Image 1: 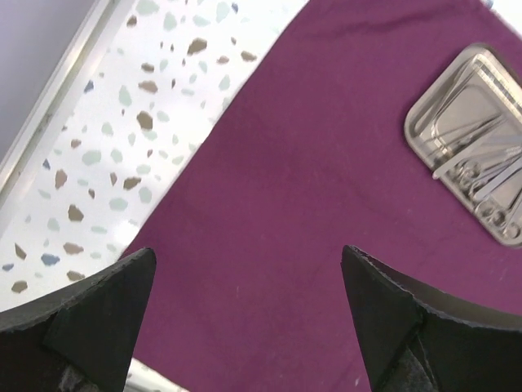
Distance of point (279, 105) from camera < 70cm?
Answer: yes
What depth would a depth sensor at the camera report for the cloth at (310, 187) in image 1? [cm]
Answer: 38.1cm
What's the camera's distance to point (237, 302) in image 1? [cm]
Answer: 37.5cm
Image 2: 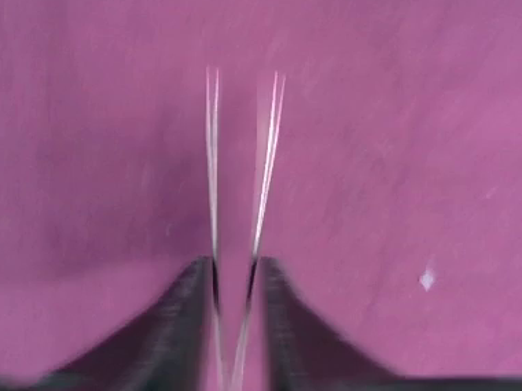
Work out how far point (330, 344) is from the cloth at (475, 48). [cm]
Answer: 12.2cm
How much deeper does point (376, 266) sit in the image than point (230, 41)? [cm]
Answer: 4.8cm
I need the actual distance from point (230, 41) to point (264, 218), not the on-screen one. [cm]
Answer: 5.9cm
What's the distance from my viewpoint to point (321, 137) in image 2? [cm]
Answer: 17.0cm
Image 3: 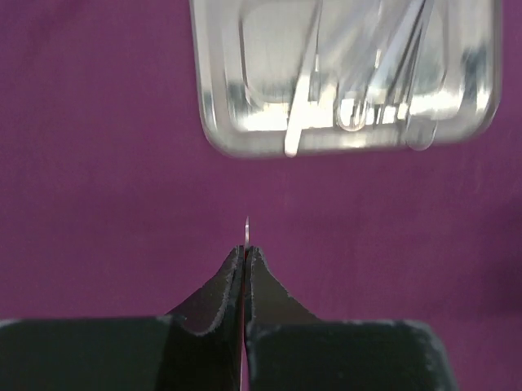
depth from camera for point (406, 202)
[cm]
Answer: 28.1cm
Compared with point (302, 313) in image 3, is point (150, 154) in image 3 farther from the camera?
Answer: yes
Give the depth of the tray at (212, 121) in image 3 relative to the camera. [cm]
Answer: 26.6cm
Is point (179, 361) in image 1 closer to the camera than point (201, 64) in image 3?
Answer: no
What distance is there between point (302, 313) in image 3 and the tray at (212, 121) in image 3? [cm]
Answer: 21.9cm
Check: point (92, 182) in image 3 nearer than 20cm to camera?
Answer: no
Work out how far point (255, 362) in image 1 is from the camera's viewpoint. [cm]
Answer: 38.0cm
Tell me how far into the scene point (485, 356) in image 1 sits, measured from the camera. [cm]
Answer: 5.5cm
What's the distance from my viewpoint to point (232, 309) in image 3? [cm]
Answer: 7.9cm
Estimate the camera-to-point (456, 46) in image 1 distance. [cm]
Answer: 40.2cm
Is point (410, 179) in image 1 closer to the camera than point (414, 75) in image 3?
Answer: no
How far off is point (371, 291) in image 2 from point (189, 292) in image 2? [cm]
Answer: 10.8cm
